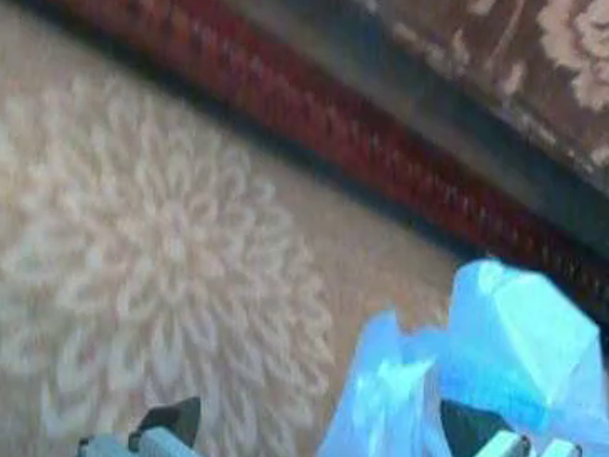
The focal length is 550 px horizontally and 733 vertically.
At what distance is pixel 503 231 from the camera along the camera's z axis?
929mm

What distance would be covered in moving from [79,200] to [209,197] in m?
0.18

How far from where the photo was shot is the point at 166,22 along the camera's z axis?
2.144 feet

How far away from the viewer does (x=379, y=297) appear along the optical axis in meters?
0.83

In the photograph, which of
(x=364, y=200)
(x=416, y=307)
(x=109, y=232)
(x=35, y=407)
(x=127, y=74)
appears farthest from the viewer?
(x=364, y=200)

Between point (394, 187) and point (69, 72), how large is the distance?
46.9 cm

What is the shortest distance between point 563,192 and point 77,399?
2.597 ft

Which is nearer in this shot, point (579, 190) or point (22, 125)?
point (22, 125)

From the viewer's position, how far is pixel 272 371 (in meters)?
0.63

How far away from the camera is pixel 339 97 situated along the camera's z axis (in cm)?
74.7

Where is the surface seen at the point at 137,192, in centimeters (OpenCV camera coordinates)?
(-20.0, -3.2, 64.8)

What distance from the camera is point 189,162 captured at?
733mm

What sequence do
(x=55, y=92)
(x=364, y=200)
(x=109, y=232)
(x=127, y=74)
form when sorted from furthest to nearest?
(x=364, y=200), (x=127, y=74), (x=55, y=92), (x=109, y=232)

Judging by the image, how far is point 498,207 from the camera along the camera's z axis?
90.7 cm

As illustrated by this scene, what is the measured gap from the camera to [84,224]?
1.893 feet

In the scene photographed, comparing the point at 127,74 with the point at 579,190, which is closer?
the point at 127,74

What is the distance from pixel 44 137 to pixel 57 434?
27.5 cm

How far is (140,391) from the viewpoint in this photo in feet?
1.68

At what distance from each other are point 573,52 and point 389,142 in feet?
0.82

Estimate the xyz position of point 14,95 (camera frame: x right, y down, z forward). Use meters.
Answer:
(-0.331, -0.114, 0.615)

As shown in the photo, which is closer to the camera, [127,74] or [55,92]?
[55,92]

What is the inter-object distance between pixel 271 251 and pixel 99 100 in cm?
26.6

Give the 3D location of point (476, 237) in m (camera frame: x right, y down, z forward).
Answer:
(0.289, 0.012, 0.918)
